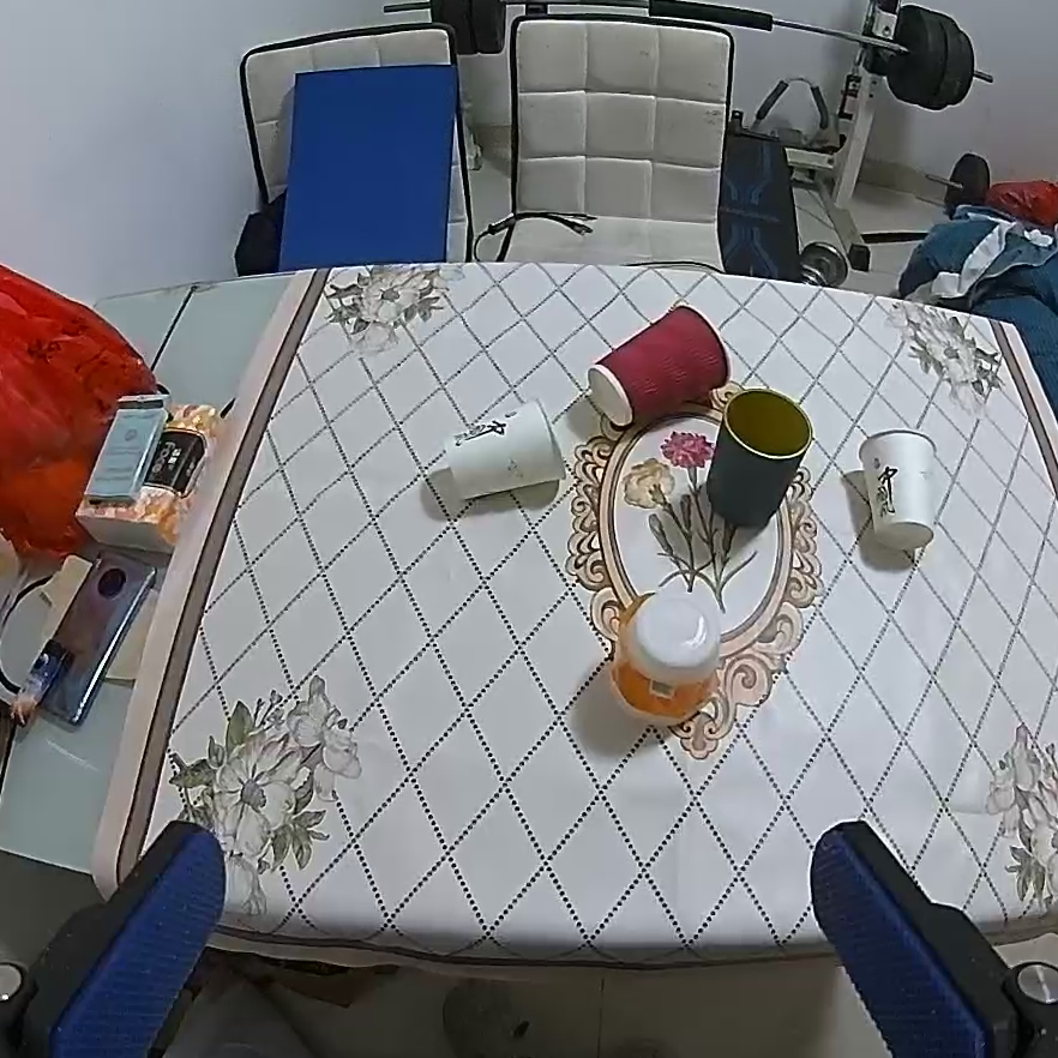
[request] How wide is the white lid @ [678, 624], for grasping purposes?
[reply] Approx. 6.4 centimeters
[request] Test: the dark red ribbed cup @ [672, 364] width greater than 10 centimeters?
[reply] No
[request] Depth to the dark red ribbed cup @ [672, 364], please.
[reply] Approx. 62.1 centimeters
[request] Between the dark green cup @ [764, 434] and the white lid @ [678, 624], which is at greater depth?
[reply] The dark green cup
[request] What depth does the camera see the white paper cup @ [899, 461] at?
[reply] Approx. 57.3 centimeters
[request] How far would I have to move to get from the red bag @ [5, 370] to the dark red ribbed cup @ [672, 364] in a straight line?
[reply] Approx. 61.4 centimeters
